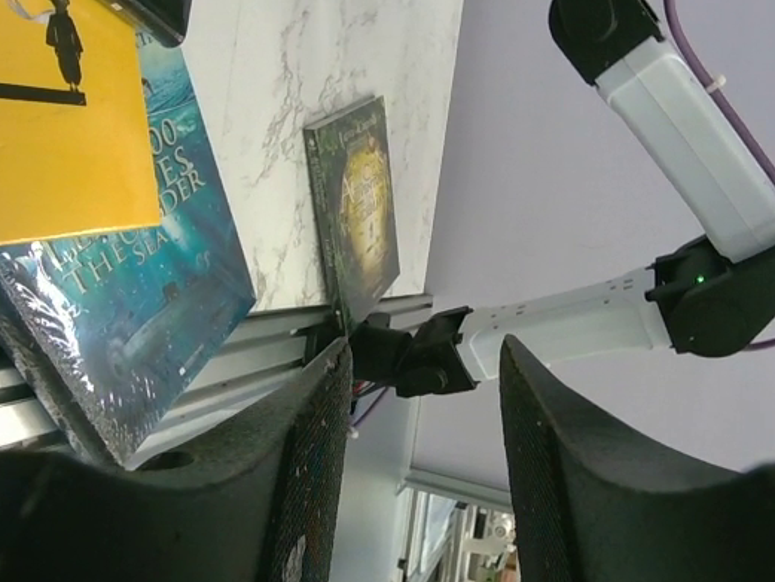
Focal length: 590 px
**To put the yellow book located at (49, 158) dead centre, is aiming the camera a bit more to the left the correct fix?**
yes

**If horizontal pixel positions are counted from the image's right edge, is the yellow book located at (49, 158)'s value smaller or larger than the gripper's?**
larger

